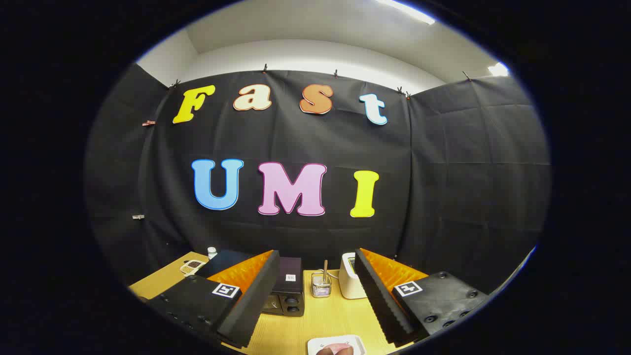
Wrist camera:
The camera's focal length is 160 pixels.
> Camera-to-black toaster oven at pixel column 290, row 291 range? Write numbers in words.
Thirty-two centimetres
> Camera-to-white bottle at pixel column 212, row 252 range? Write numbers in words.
Fifty centimetres
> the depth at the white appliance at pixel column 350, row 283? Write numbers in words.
Forty-four centimetres
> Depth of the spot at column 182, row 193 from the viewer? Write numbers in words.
Sixty-eight centimetres
